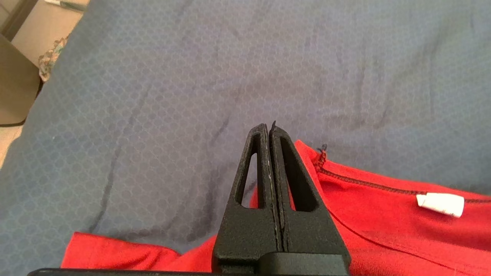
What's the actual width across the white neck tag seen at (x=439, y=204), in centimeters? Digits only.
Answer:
1.3
